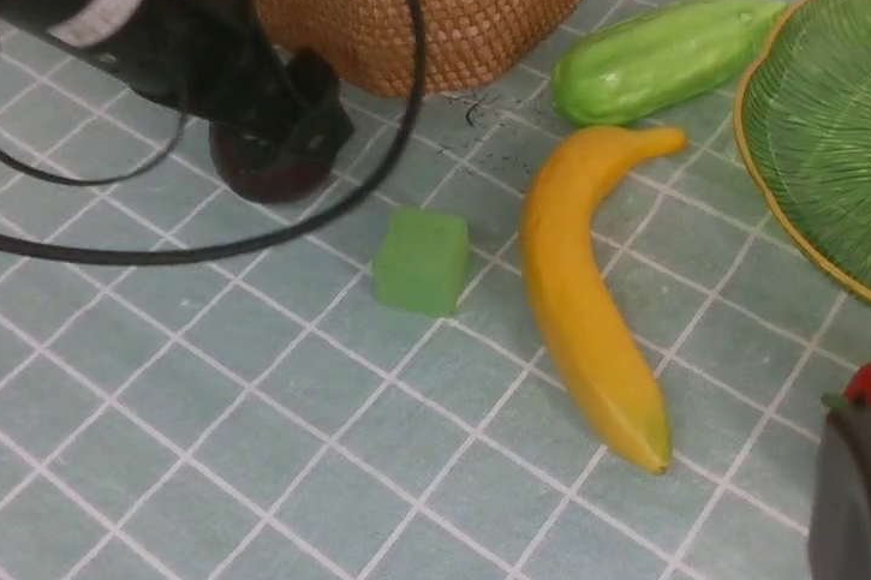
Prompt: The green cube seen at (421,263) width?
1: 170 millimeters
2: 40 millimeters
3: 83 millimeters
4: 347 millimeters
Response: 2

